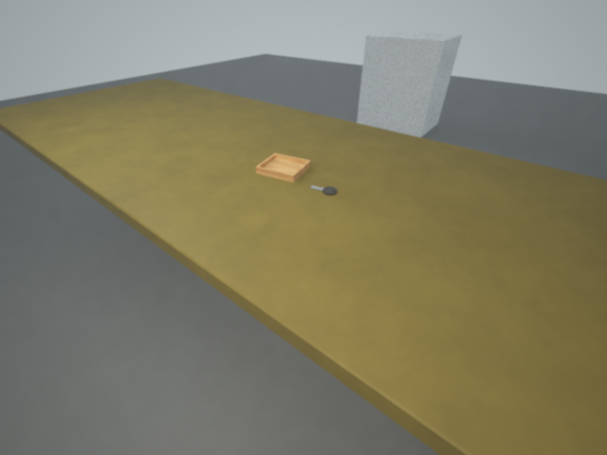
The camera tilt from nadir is 52°.
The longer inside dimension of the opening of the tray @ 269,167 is 6.7 cm.
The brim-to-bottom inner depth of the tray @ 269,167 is 0.8 cm.
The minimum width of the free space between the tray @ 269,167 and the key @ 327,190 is 3.4 cm.
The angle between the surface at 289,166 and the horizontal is 1°.
